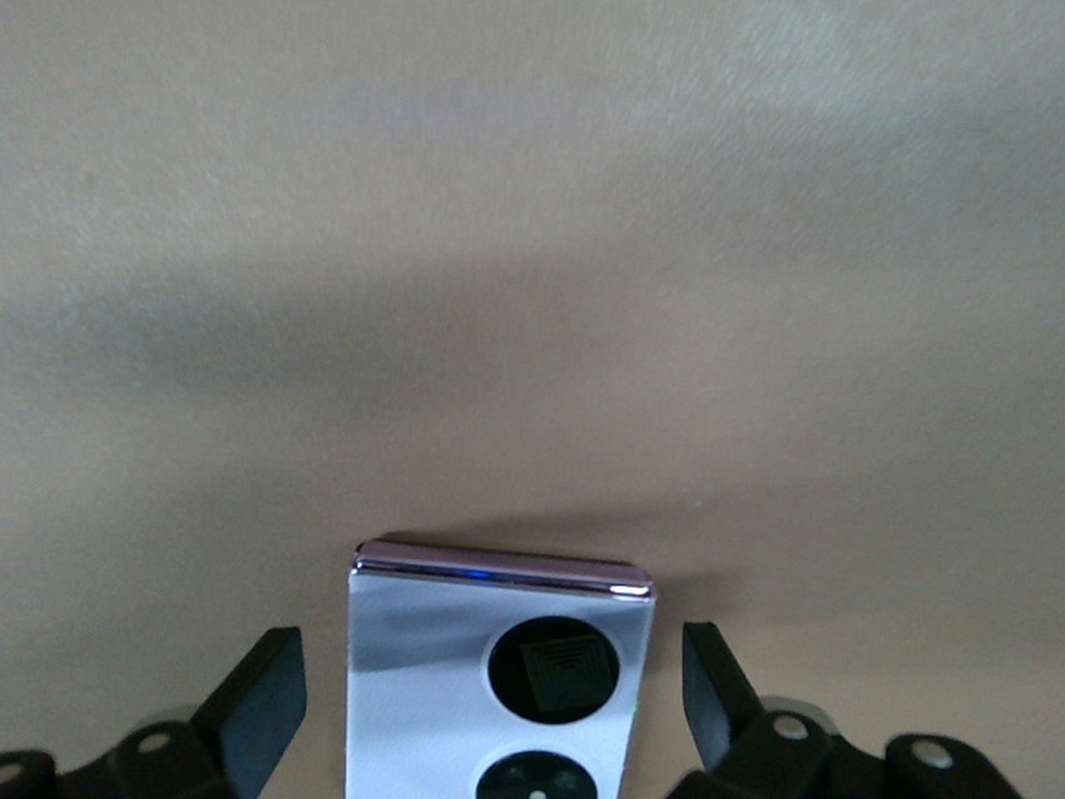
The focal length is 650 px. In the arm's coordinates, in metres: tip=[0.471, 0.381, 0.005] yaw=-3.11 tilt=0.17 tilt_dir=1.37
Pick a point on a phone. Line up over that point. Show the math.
Phone: pixel (496, 661)
Spot straight below the gripper: (494, 636)
Error right in the picture: about 0.001 m
Error up in the picture: about 0.001 m
Picture right, in the arm's axes = (cos(yaw), sin(yaw)) = (cos(-3.11), sin(-3.11)) = (-1.000, -0.032)
Picture up, in the arm's axes = (-sin(yaw), cos(yaw)) = (0.032, -1.000)
Move = error right * picture right + error up * picture up = 0.001 * (-1.000, -0.032) + 0.001 * (0.032, -1.000) = (-0.001, -0.001) m
Goal = tip + move = (0.471, 0.381) + (-0.001, -0.001) = (0.470, 0.380) m
Distance to move = sqrt((-0.001)^2 + (-0.001)^2) = 0.001 m
Lined up before moving (within 0.02 m)? 0.001 < 0.02, so yes
